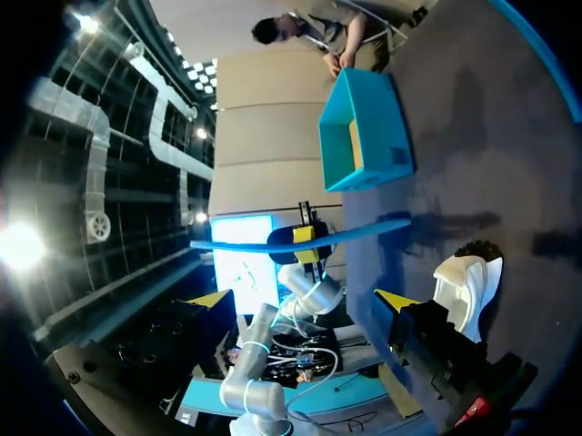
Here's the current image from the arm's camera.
From the camera, how far is point (141, 200)?
Answer:
3.37 m
Guess how far point (155, 194) is from the lens.
Answer:
3.91 m
Quick check: how far is point (141, 200) from point (155, 194)?
Answer:
0.57 m
From this vantage point, how far off is point (430, 242)?
Answer:
0.36 m
what depth is point (326, 205) at
Answer:
2.06 m
what is distance of point (461, 221) to the camera
Answer:
0.26 m
